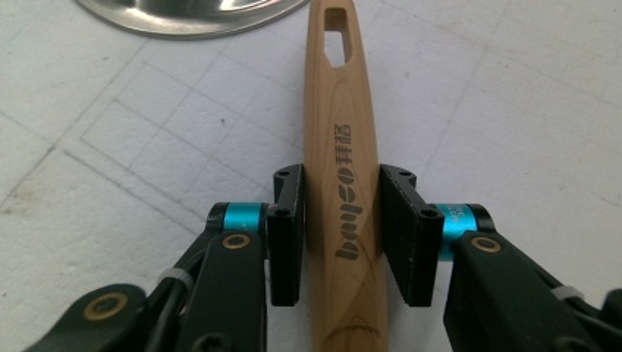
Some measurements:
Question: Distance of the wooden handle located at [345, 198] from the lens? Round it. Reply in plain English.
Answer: Looking through the camera, the wooden handle located at [345, 198] is about 3 inches away.

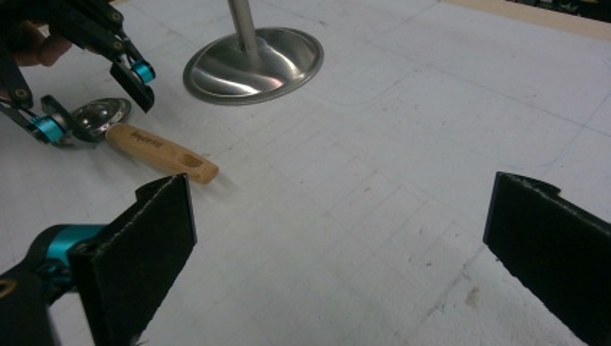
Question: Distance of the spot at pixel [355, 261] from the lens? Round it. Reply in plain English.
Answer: Looking through the camera, the spot at pixel [355, 261] is about 7 inches away.

